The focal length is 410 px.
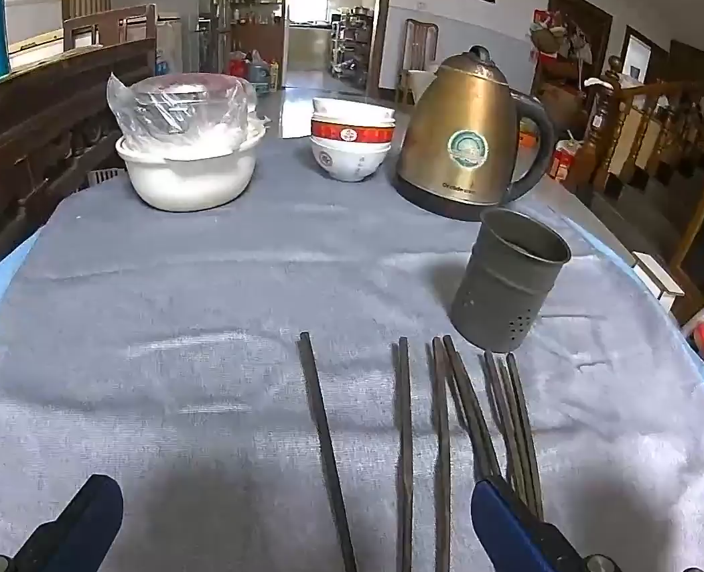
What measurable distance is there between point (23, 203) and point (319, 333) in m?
0.392

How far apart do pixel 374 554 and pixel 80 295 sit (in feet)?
1.072

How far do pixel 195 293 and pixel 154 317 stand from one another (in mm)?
43

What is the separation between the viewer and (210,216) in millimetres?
454

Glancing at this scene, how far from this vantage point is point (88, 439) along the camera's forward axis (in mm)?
209

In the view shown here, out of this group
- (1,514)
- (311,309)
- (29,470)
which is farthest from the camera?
(311,309)

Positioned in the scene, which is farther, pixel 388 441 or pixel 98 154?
pixel 98 154

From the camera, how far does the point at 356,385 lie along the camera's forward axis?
10.94 inches

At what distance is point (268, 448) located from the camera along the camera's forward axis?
231 mm

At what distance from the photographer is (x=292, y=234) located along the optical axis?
435 millimetres

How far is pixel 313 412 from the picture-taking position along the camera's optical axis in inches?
10.05

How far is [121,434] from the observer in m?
0.219

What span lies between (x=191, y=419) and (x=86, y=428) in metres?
0.075

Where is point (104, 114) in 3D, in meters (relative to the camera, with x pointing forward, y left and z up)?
(0.547, 0.385, 0.304)

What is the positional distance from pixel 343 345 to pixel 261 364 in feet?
0.208

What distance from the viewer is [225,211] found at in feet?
1.520

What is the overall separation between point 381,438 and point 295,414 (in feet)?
0.188

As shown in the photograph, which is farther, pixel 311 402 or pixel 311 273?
pixel 311 273

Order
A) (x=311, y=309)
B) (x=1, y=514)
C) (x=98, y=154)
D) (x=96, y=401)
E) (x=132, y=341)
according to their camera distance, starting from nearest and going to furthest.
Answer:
(x=1, y=514) < (x=96, y=401) < (x=132, y=341) < (x=311, y=309) < (x=98, y=154)

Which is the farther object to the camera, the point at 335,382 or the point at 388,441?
the point at 335,382

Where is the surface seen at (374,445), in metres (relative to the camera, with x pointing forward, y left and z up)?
(0.240, -0.015, -0.097)

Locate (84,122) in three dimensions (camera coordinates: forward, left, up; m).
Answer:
(0.482, 0.377, 0.264)

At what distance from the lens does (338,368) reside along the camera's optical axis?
28.9cm
